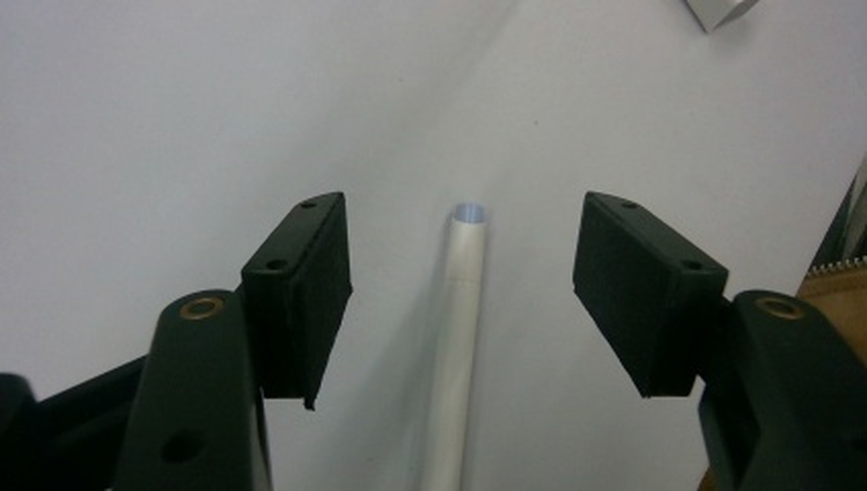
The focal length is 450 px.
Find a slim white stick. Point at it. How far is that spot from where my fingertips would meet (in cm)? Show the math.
Where the fingertips would meet: pixel (473, 254), depth ≈ 11.2 cm
Slim white stick: pixel (457, 320), depth ≈ 15.3 cm
Forward = object depth − fingertip depth = 15.3 − 11.2 = 4.1 cm
Right of the fingertips ≈ -0.2 cm
Down from the fingertips ≈ 2.3 cm
Straight-line distance = √(forward² + right² + down²) = √(4.1² + (-0.2)² + 2.3²) = 4.7 cm
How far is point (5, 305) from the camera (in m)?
0.16
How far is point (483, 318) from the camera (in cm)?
16.4
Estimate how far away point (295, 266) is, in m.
0.08
